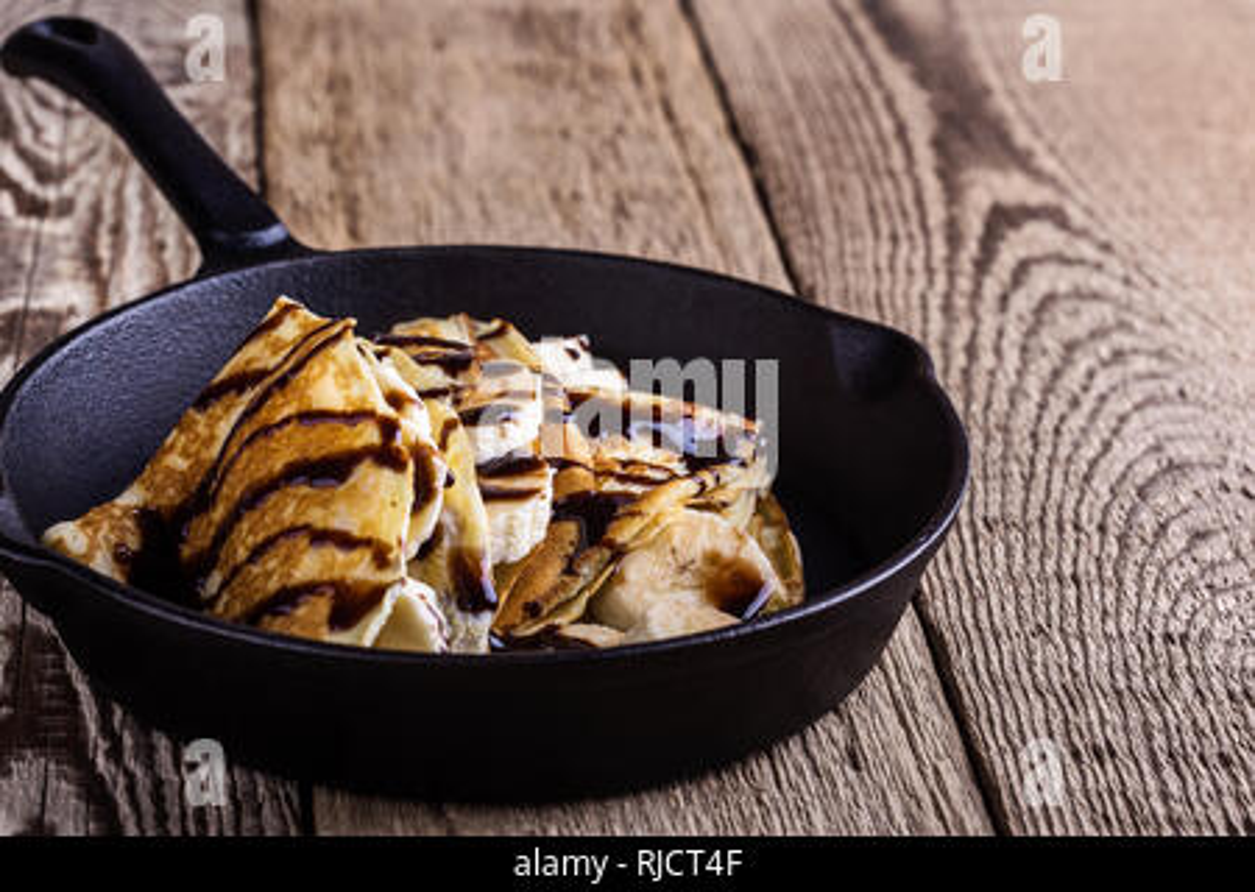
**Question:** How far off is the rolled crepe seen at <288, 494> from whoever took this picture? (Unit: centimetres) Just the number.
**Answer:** 52.7

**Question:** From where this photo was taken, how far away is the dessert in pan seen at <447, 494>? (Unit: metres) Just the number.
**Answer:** 0.539

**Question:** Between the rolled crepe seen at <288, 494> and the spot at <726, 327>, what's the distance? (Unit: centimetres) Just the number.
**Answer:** 16.5

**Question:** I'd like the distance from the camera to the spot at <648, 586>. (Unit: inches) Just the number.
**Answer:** 21.8

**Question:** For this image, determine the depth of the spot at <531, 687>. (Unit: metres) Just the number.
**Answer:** 0.485

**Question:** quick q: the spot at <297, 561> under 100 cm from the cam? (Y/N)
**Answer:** Y

